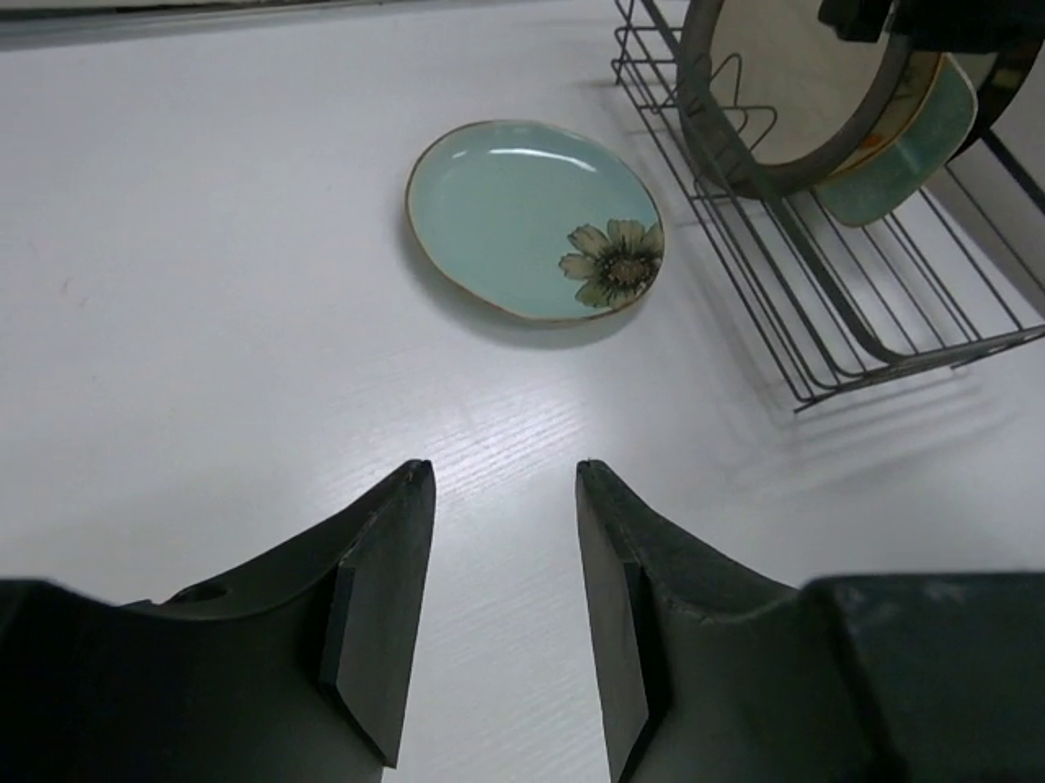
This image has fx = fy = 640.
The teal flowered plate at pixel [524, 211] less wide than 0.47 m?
yes
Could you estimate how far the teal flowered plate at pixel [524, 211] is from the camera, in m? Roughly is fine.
0.49 m.
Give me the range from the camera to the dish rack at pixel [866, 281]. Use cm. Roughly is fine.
Depth: 56 cm.
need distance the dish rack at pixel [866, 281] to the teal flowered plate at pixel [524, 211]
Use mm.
Around 311 mm.
